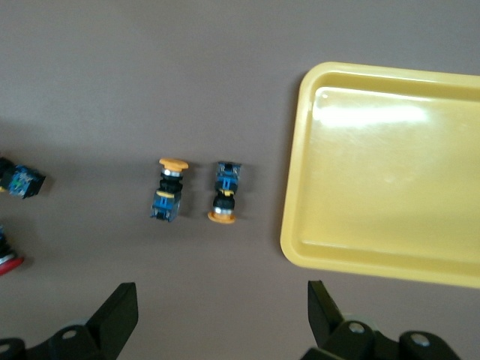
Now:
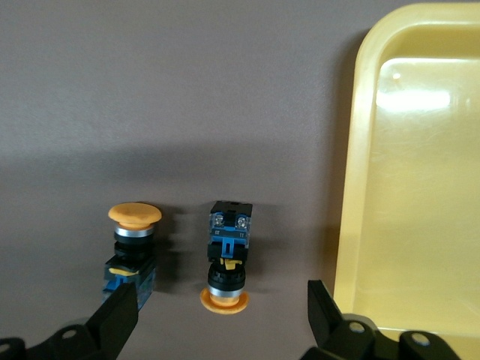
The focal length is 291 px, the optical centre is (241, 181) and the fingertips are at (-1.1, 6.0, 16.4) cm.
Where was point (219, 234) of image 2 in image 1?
[222, 176]
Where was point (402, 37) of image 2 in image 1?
[325, 77]
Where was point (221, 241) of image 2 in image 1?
[223, 180]
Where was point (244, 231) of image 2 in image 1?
[236, 175]
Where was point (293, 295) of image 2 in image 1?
[262, 221]
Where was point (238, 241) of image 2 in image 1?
[232, 180]
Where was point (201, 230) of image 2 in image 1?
[210, 178]
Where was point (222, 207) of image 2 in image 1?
[224, 162]
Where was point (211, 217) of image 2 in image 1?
[218, 166]
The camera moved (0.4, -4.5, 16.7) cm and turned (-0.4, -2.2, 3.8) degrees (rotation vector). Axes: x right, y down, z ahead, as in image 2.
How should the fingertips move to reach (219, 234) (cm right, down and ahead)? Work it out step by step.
Match in image 1: (222, 176)
Lens distortion: small
Corrected for the turn = (222, 176) rotated by (0.4, 2.2, -3.8) degrees = (233, 175)
Disparity in y = 175 - 234 = -59 px
Pixels from centre = 175 - 181 = -6 px
Depth = (focal length * move down - pixels from centre * move ahead) / disparity = (291 * (-4.5) - (-6) * 16.7) / (-59) = (-1309.5 - (-100.2)) / (-59) = -1209.3 / (-59) = 20.5 cm
Right of the camera = (x - centre x) * depth / focal length = (219 - 241) * 20.5 / 291 = -1.5 cm
Down from the camera = (y - centre y) * depth / focal length = (234 - 181) * 20.5 / 291 = 3.7 cm
From the fingertips = (right, down, depth) - fingertips = (-1.5, 3.7, 20.5) - (-1.1, 6.0, 16.4) = (-0.4, -2.3, 4.1) cm
Between the fingers? no
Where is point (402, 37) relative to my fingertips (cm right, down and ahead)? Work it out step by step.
Match in image 1: (325, 77)
Lens distortion: small
Corrected for the turn = (325, 77) rotated by (0.4, 2.2, -3.8) degrees = (330, 68)
Disparity in x = 330 - 402 = -72 px
Pixels from centre = 330 - 241 = 89 px
Depth = (focal length * move right - pixels from centre * move ahead) / disparity = (291 * 0.4 - 89 * 16.7) / (-72) = (116.4 - 1486.3) / (-72) = -1369.9 / (-72) = 19.0 cm
Right of the camera = (x - centre x) * depth / focal length = (402 - 241) * 19.0 / 291 = 10.5 cm
Down from the camera = (y - centre y) * depth / focal length = (37 - 181) * 19.0 / 291 = -9.4 cm
From the fingertips = (right, down, depth) - fingertips = (10.5, -9.4, 19.0) - (-1.1, 6.0, 16.4) = (11.6, -15.4, 2.6) cm
Between the fingers? no
